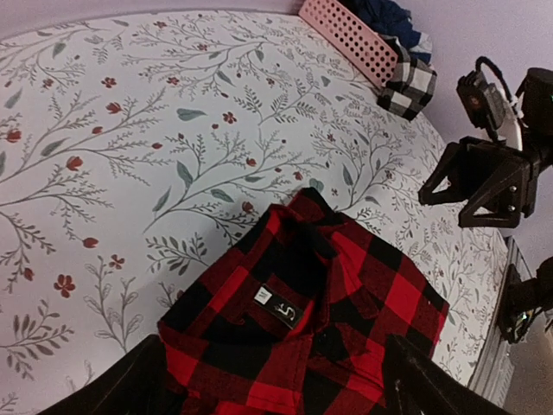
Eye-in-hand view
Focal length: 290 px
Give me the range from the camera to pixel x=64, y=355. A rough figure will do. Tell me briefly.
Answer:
Its depth is about 6 inches.
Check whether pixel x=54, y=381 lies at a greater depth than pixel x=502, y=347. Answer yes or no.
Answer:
No
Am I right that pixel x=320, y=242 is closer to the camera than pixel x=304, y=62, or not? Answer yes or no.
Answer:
Yes
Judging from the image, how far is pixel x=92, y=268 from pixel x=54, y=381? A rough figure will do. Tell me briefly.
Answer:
Roughly 4 inches.
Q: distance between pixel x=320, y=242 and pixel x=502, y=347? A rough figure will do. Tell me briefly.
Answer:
They're about 18 inches apart.
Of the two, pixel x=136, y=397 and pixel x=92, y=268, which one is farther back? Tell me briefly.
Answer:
Looks like pixel x=92, y=268.
